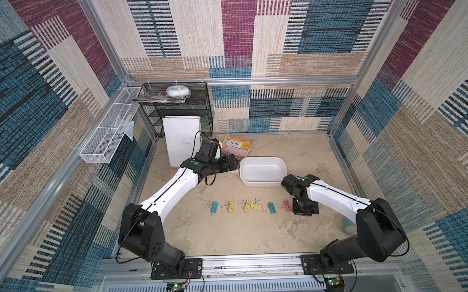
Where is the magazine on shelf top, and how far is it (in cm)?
(161, 96), 92.0 cm
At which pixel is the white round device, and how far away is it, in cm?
(176, 91), 87.5 cm
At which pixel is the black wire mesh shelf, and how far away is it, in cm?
(197, 104), 110.0 cm
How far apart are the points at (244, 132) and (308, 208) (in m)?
0.68
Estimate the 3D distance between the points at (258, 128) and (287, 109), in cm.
22.2
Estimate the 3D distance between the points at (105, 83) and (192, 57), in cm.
40.2
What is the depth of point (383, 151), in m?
0.84
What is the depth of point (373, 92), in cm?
88.5
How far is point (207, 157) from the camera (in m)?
0.65
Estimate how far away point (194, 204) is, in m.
0.93
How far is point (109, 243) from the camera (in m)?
0.82
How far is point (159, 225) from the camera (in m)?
0.43
